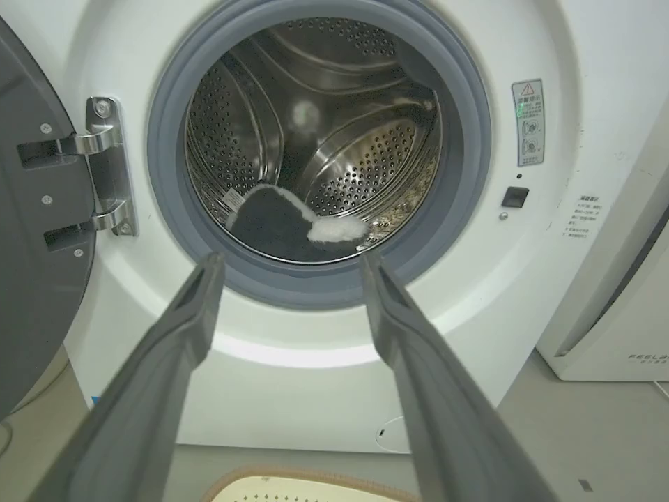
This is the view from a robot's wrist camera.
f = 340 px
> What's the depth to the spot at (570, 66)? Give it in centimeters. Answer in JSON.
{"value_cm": 30.0}
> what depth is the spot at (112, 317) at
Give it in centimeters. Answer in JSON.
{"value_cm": 38.5}
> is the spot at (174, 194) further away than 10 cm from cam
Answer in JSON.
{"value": true}
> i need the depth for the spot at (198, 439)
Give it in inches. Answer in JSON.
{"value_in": 20.8}
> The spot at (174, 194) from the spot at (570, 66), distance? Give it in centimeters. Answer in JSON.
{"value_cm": 38.1}
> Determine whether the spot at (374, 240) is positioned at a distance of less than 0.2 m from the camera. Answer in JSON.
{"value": false}
